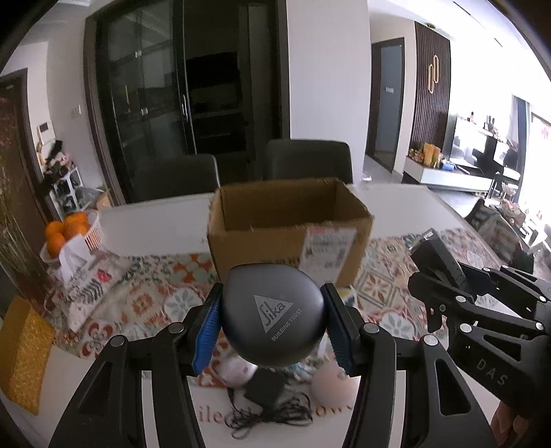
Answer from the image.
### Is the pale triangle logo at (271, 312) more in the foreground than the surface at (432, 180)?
yes

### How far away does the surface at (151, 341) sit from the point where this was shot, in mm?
about 70 millimeters

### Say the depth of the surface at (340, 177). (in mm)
about 851 millimeters

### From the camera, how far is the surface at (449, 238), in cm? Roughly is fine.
about 46 centimeters

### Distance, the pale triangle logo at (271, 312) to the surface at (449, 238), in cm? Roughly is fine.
about 64 centimeters

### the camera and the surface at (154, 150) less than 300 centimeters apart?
yes

